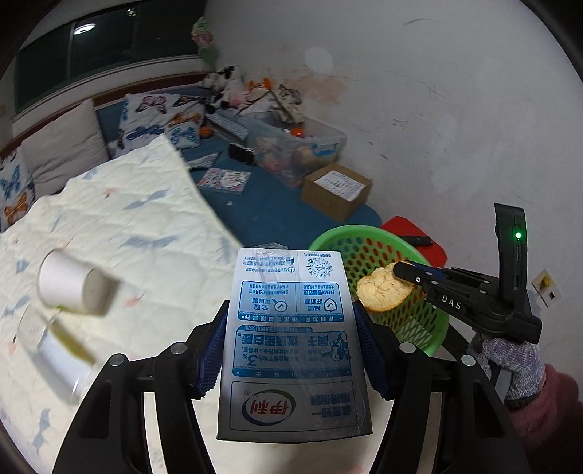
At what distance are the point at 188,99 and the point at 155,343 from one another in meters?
1.57

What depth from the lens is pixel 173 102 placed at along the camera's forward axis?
3.561 feet

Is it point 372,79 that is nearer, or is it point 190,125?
point 372,79

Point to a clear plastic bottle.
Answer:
[55, 357]

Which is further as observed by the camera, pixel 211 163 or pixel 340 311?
pixel 211 163

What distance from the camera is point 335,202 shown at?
2.686 ft

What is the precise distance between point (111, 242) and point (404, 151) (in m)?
0.96

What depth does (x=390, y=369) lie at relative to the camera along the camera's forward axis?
0.220ft

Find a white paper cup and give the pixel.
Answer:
(73, 284)

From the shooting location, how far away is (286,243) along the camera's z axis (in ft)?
2.41

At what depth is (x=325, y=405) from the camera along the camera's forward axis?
74mm

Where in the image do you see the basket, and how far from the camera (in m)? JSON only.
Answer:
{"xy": [419, 328], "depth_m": 0.351}

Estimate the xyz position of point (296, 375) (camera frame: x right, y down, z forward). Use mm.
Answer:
(2, 53, 83)

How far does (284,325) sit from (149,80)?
2191 millimetres

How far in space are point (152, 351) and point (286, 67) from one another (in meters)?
1.38

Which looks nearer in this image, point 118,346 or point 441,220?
point 118,346

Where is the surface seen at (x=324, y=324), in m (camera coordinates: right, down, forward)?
(0.016, 0.036, 0.101)

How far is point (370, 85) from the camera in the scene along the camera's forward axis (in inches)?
28.54

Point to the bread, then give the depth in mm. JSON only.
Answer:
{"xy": [383, 292], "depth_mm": 225}

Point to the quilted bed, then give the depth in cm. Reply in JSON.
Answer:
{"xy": [128, 226], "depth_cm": 27.6}

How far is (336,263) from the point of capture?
12.4cm

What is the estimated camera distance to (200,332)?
0.09 m
